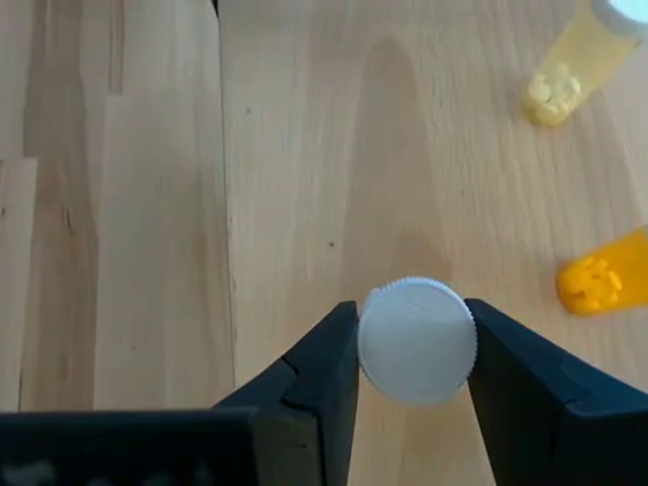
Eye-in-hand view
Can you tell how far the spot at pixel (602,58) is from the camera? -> 0.138m
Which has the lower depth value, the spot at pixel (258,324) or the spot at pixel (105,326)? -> the spot at pixel (258,324)
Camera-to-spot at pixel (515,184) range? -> 0.174m
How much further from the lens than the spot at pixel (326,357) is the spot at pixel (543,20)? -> 0.122m
